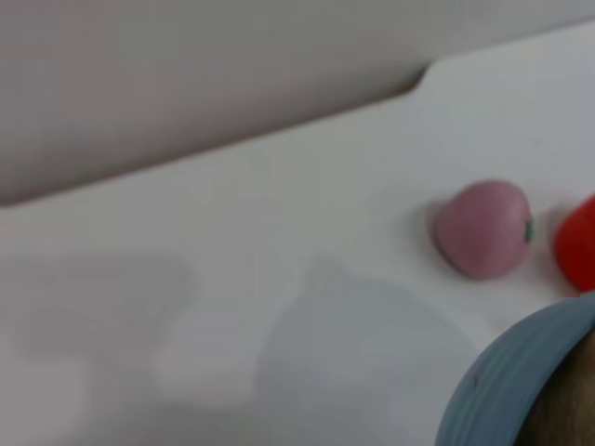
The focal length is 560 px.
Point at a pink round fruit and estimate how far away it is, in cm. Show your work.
Position in the image: (484, 228)
Edge pixels: (447, 260), (527, 200)
Apparent size = sqrt((527 - 447)^2 + (260 - 200)^2) = 100 px
Physical size: about 6.5 cm
Distance from the camera = focal length * physical size / apparent size = 560 * 6.5 / 100 = 36.4 cm
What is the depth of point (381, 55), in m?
0.432
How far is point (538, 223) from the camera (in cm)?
43.4
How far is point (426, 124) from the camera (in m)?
0.462
